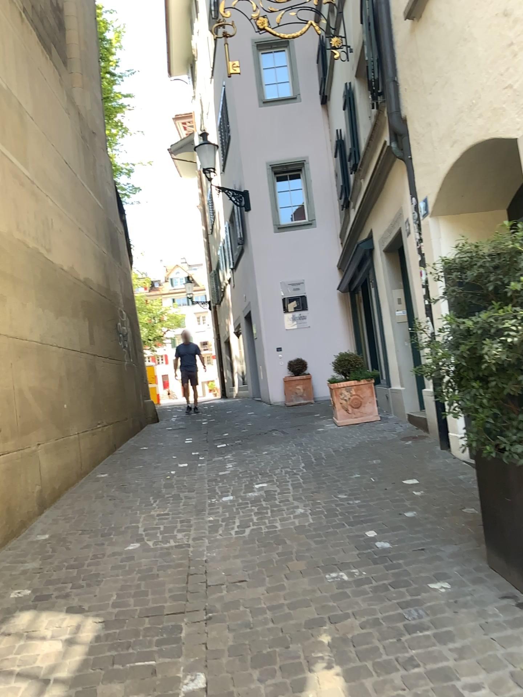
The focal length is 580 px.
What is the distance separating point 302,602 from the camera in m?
2.80

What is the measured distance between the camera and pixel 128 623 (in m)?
2.78

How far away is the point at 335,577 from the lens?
3.02 metres

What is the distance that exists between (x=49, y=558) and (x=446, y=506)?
2610mm

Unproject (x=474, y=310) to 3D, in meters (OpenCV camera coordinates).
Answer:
(0.96, -0.16, 2.65)

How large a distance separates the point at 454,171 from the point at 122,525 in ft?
11.9

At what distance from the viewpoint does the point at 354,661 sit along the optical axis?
2.25m

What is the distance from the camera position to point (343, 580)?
2.97m

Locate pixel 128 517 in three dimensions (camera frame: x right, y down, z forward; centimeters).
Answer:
(-103, 131, 447)

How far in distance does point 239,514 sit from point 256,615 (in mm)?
1588

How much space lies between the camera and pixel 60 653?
2559 millimetres

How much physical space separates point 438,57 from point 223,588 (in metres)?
3.99

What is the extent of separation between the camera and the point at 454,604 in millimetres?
2562

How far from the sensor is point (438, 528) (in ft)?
11.5

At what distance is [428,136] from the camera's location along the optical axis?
4656 millimetres

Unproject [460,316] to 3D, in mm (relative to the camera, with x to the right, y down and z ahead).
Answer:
(932, -144, 2754)
